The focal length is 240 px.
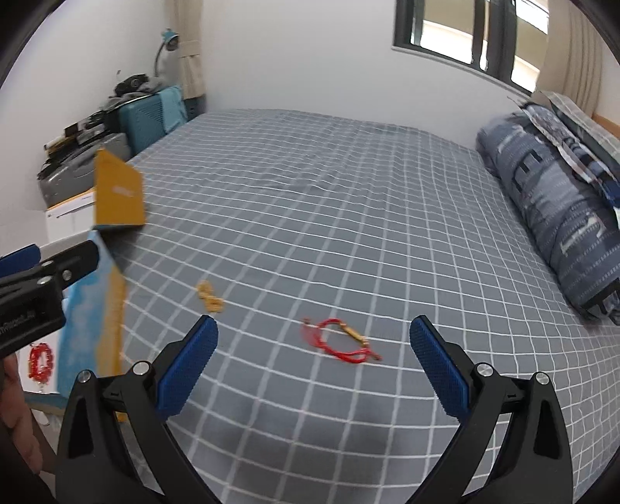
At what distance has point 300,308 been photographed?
0.316 m

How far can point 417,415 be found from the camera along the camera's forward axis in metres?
0.209

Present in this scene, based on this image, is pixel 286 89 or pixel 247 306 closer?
pixel 247 306

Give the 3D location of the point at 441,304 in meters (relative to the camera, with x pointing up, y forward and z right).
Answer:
(-0.081, 0.333, 0.195)

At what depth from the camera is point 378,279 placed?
1.202ft

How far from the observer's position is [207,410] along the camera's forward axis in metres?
0.200

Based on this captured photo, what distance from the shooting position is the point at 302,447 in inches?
7.16

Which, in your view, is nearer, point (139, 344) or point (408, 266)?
point (139, 344)

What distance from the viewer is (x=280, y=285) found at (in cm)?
34.5

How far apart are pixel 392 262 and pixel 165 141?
1043mm

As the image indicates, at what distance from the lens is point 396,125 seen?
0.934m

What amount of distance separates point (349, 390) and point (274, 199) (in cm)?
43.3

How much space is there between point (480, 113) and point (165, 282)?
4.142ft

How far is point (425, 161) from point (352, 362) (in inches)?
29.89

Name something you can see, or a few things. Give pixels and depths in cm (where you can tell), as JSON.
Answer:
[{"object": "bed", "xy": [349, 194], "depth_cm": 57.6}, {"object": "gold chain", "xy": [209, 297]}, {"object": "red bracelet", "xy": [339, 341]}]

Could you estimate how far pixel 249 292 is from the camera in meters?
0.330

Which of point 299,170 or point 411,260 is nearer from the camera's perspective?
point 411,260

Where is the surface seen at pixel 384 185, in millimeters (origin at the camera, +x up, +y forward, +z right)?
(190, 633, 191)
